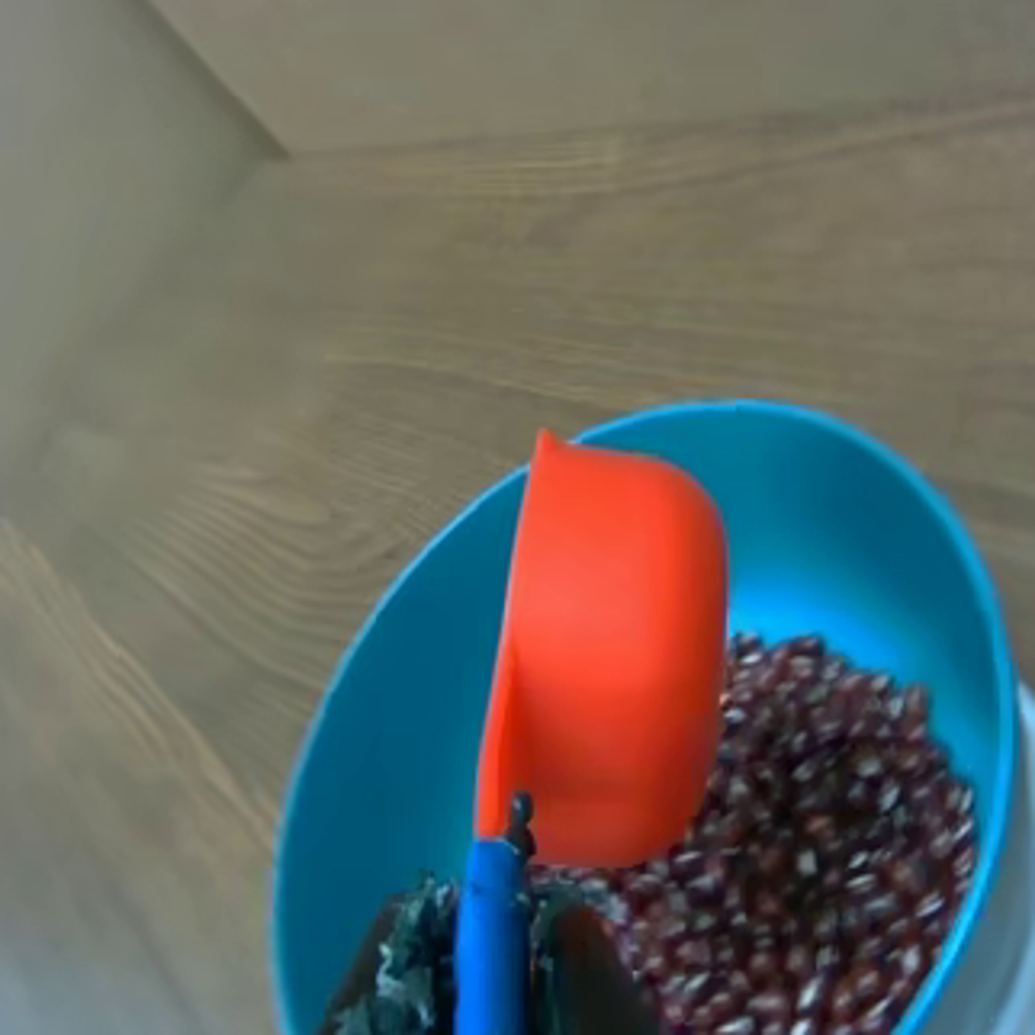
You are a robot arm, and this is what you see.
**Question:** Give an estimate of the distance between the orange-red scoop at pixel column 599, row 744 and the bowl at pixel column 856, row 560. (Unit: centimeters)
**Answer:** About 12.4 cm.

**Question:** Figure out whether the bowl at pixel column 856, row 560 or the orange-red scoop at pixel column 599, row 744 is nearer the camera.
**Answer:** The orange-red scoop.

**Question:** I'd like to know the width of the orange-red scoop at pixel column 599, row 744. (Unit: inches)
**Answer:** About 1.2 in.

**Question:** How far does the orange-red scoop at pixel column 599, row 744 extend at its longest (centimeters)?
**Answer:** About 5.8 cm.

